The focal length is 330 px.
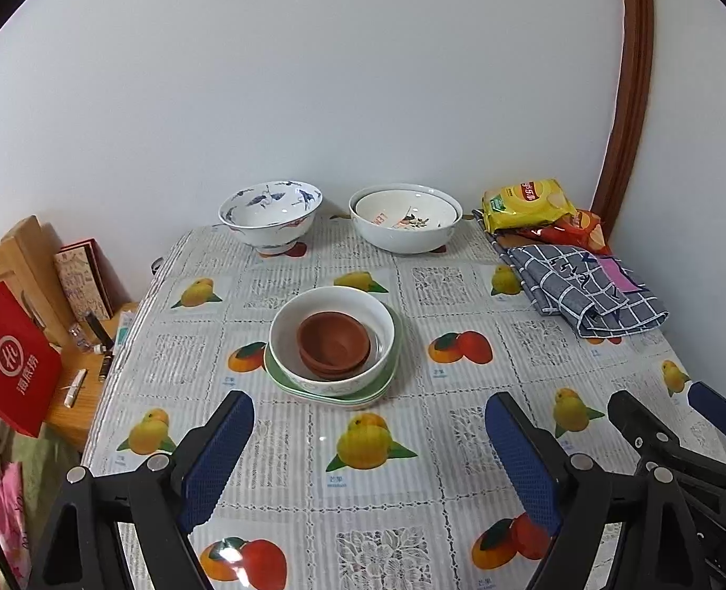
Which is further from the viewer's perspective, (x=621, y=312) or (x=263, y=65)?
(x=263, y=65)

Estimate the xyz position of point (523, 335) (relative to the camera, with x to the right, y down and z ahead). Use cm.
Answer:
(21.8, 5.4, 40.0)

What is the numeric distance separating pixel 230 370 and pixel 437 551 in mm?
299

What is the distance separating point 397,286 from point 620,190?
0.632m

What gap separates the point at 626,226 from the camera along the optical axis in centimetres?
58.7

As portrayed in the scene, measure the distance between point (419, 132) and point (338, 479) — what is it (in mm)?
578

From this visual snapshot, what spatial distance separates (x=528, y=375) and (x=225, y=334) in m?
0.390

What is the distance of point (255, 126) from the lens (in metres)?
0.522

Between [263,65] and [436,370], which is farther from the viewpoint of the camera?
[263,65]

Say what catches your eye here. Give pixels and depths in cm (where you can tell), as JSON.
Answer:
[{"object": "tablecloth", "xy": [280, 474], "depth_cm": 26.6}, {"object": "white bowl", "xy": [285, 341], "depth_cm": 31.3}, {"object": "smaller lettered bowl", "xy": [402, 215], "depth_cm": 61.0}, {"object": "blue-patterned bowl", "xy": [269, 220]}]

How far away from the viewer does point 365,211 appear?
57.7 cm

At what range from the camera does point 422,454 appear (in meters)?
0.285

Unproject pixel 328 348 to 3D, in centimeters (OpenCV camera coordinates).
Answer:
(-3.5, 5.3, 31.9)

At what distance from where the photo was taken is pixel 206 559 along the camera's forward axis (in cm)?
19.1

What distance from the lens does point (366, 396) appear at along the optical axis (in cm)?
29.6

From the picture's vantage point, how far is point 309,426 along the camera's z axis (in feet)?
1.014

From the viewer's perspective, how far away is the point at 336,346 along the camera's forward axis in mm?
322

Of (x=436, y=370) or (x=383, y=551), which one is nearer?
(x=383, y=551)
